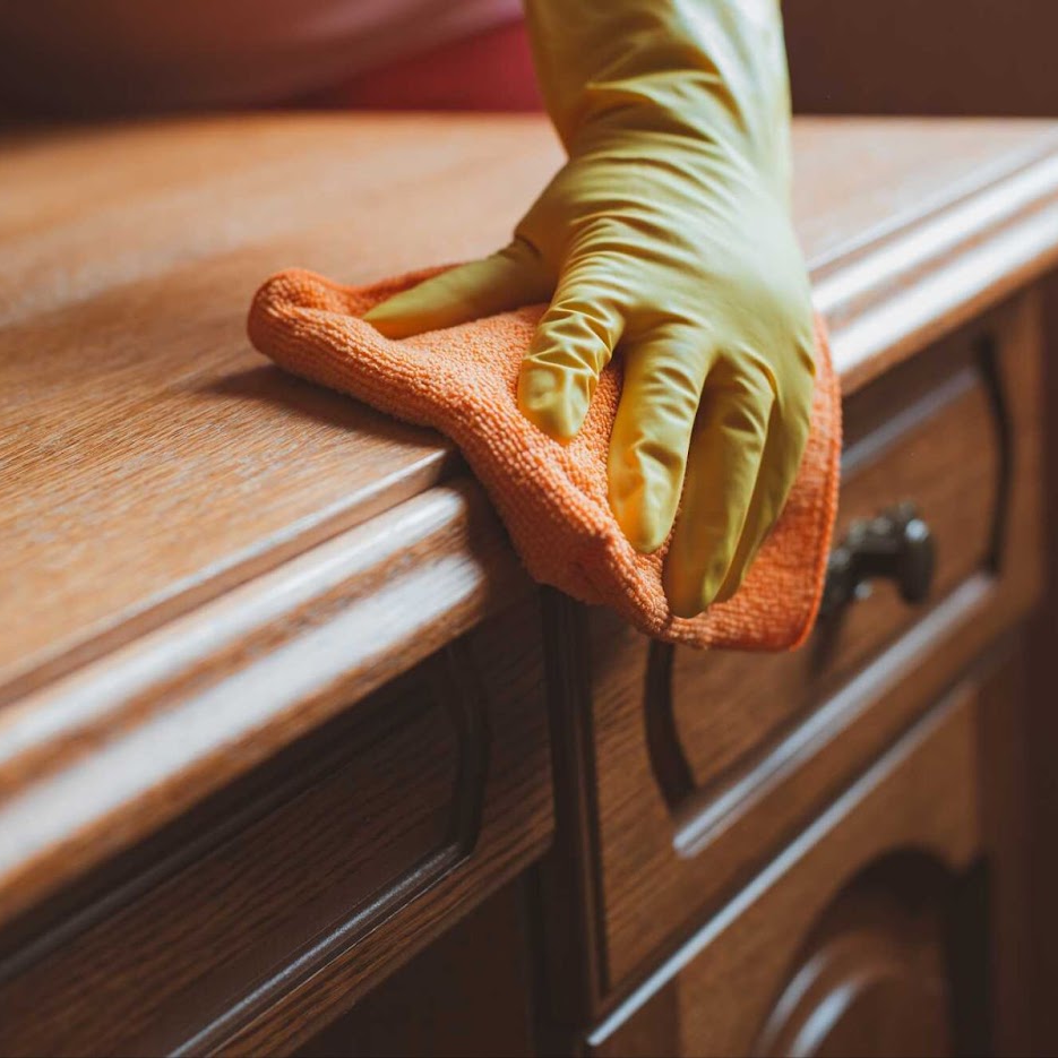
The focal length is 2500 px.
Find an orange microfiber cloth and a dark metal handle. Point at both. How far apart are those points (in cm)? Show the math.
Orange microfiber cloth: pixel (548, 464), depth ~ 74.8 cm
Dark metal handle: pixel (882, 558), depth ~ 99.7 cm
Difference across the image ~ 14.4 cm
Depth difference = 99.7 - 74.8 = 24.9 cm
Distance = sqrt(difference across the image**2 + depth difference**2) = sqrt(14.4**2 + 24.9**2) = 28.8 cm
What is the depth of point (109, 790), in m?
0.64
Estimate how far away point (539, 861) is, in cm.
87.0
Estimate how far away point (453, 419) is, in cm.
76.0
